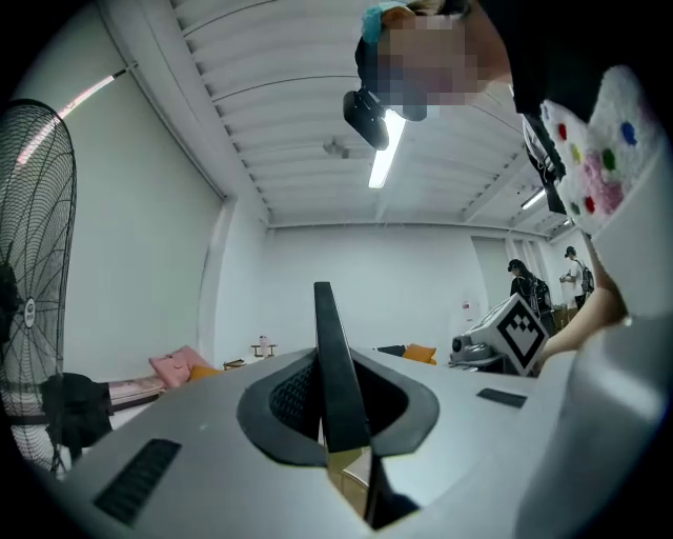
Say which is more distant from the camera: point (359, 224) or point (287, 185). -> Point (359, 224) is more distant.
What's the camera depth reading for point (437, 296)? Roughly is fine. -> Around 2.3 metres.
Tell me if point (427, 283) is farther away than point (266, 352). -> yes
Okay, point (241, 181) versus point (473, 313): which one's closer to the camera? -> The closer one is point (241, 181).
